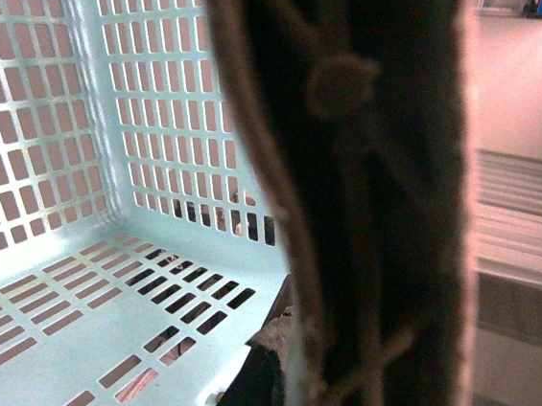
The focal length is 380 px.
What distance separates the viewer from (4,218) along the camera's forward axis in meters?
0.268

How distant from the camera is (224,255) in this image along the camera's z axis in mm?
293

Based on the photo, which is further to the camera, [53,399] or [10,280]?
[10,280]

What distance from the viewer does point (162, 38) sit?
26.6cm

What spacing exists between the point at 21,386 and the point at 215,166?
7.03 inches

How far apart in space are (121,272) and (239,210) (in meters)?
0.100

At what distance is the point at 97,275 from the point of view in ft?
0.930

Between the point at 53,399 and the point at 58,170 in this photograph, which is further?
the point at 58,170

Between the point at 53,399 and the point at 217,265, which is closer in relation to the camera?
the point at 53,399

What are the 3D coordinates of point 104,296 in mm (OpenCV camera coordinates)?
(-116, 65, 265)

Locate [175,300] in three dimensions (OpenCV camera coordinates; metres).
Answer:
(-0.064, 0.065, 0.253)

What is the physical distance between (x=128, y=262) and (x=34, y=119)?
0.402 ft

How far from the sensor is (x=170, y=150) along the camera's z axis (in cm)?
30.4

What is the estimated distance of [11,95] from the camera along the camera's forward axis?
257 mm

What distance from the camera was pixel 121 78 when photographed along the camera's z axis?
0.284 meters

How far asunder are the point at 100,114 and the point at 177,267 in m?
0.137

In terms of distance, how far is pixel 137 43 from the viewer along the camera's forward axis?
0.276 metres
